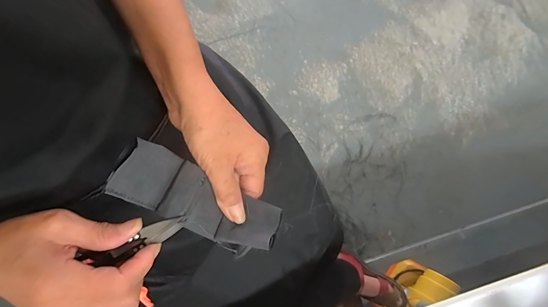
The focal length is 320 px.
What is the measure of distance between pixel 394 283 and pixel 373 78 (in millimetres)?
730

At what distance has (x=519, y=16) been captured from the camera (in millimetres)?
1271

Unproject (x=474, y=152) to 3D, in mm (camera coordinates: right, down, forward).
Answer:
(719, -2, 1160)

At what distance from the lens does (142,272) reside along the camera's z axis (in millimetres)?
211

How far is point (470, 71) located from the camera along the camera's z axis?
1245 millimetres

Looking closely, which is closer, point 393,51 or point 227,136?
point 227,136

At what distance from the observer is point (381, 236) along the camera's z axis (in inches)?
43.12

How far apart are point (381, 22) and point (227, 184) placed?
4.057 feet

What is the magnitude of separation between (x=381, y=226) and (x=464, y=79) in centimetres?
64.7

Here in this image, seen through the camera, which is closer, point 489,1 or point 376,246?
point 376,246

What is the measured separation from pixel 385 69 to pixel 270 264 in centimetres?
99.1

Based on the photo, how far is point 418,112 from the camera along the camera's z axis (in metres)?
1.18

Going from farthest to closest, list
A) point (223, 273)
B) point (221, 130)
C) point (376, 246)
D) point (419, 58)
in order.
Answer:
point (419, 58)
point (376, 246)
point (223, 273)
point (221, 130)

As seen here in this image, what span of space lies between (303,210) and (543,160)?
1.10 m

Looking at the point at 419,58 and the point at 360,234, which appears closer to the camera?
the point at 360,234

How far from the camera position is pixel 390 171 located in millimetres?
1136

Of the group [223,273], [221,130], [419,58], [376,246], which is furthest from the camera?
[419,58]

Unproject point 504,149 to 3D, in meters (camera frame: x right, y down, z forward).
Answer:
(0.820, -0.015, 1.151)

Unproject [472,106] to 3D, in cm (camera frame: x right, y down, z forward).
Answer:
(73.0, -17.1, 119.5)

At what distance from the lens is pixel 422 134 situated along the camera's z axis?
1.17m

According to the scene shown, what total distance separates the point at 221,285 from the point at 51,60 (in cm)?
34.1

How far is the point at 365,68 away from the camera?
1.23 m

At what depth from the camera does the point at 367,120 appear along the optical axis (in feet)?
3.86
